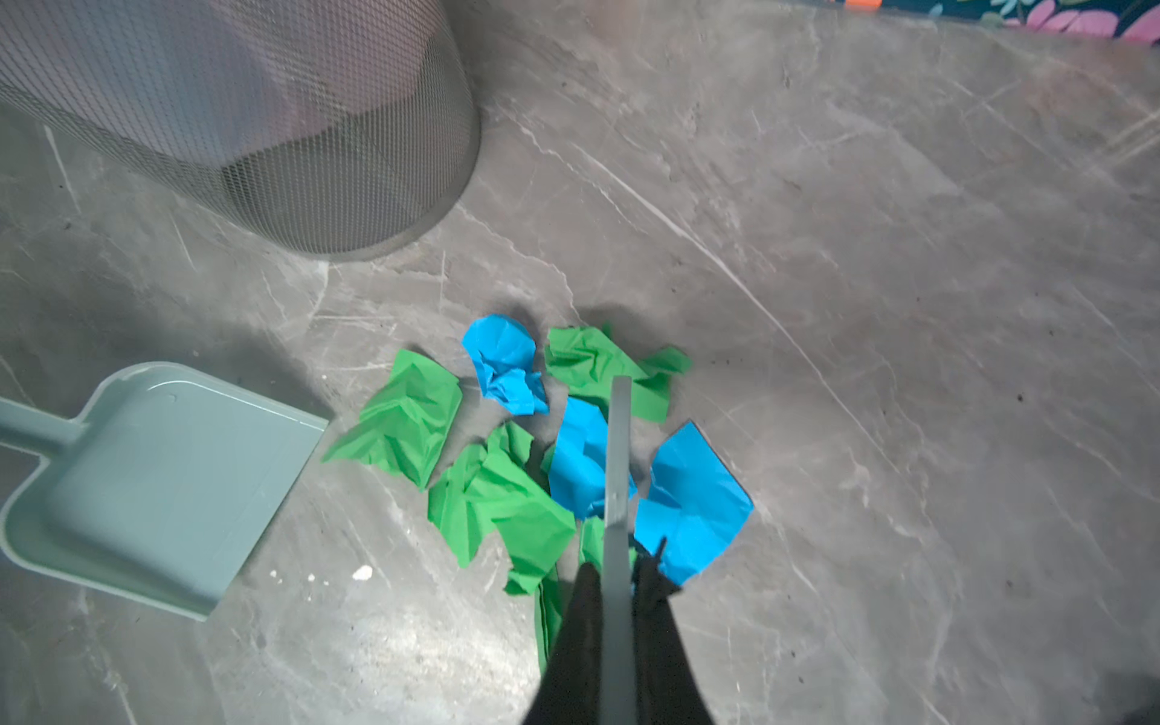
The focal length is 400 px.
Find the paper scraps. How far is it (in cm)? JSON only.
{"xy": [496, 496], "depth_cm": 27.4}
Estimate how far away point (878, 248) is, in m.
0.321
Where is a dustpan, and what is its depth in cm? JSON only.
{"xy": [157, 478], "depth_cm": 26.3}
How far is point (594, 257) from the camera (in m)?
0.326
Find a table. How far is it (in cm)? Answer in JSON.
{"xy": [878, 315], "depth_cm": 30.8}
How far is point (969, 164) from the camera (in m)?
0.335
